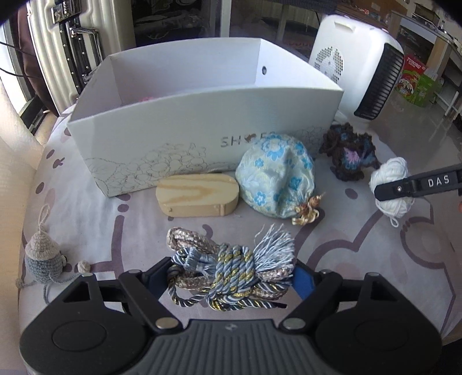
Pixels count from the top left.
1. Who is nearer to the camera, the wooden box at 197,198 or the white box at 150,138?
The white box
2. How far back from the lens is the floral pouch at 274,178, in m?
0.217 meters
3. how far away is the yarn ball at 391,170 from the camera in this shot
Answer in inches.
7.3 inches
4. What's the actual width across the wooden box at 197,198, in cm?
4.9 centimeters
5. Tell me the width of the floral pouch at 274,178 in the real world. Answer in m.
0.089 meters
